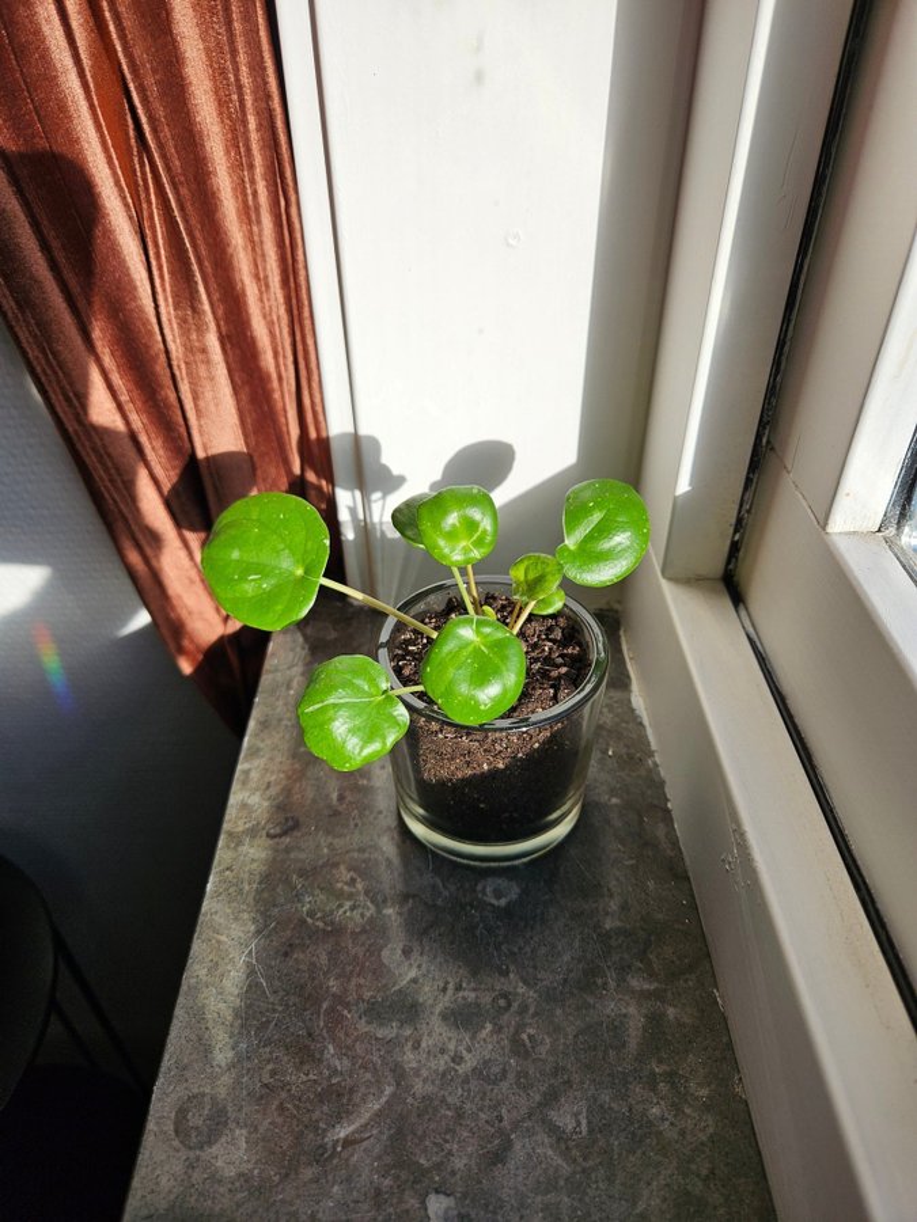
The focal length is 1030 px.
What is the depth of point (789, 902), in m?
0.334
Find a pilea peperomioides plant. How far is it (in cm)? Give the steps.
Pixel: (462, 651)
Edge pixels: (230, 614), (641, 557)
Size in pixels = √((641 − 230)² + (614 − 557)²) = 415 px
Real size ≈ 14.2 cm
Distance from the camera = focal length × real size / size in pixels = 1030 × 14.2 / 415 = 35.2 cm
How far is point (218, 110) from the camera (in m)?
0.370
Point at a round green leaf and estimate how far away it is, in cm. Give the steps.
Pixel: (266, 558)
Edge pixels: (249, 623), (284, 493)
Size in pixels = √((284 − 249)² + (623 − 493)²) = 135 px
Real size ≈ 4.6 cm
Distance from the camera = focal length × real size / size in pixels = 1030 × 4.6 / 135 = 35.1 cm
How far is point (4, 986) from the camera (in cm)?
51.2
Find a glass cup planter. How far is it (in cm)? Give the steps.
Pixel: (496, 759)
Edge pixels: (474, 862), (510, 583)
Size in pixels = √((510 − 474)² + (862 − 583)²) = 281 px
Real size ≈ 10.7 cm
Distance from the camera = focal length × real size / size in pixels = 1030 × 10.7 / 281 = 39.2 cm
